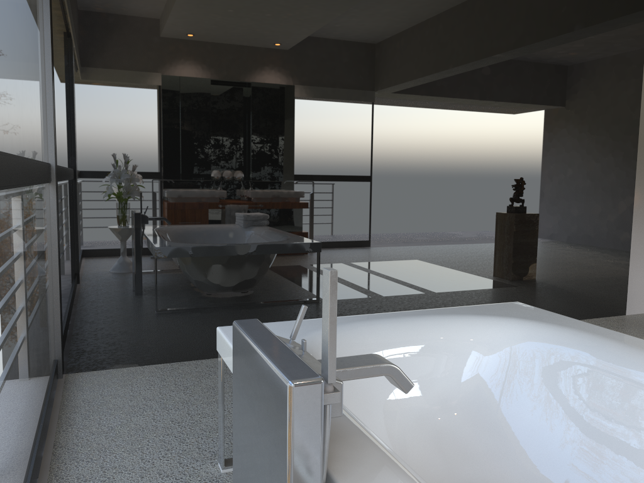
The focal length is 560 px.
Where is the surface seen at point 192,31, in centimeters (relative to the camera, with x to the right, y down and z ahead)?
(-69, -108, 295)

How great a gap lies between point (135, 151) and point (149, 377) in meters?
1.17

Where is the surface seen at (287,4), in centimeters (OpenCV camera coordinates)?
(-19, -130, 313)

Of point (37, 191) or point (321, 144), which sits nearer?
point (321, 144)

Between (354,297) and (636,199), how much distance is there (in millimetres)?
2444

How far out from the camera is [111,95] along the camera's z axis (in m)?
2.84

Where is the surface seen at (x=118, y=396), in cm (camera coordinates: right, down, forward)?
(-95, 75, 261)

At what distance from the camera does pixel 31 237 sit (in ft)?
10.8

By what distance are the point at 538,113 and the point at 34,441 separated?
3.63 m

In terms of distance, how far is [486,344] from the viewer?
82.2 inches

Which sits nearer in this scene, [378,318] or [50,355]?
[378,318]

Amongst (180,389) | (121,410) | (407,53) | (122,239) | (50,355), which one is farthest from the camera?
(50,355)

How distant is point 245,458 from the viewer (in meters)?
1.14

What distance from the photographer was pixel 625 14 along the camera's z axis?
13.3ft

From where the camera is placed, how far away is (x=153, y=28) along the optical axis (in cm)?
288

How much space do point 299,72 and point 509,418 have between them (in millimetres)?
2150

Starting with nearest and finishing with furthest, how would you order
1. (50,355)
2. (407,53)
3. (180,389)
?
(180,389) → (407,53) → (50,355)

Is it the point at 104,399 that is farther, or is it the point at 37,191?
the point at 37,191

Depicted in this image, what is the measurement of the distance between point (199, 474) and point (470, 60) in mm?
2925

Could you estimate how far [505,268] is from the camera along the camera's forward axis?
388 cm

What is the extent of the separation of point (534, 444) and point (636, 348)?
0.46 metres

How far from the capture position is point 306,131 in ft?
10.6

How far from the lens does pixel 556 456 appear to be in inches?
71.3
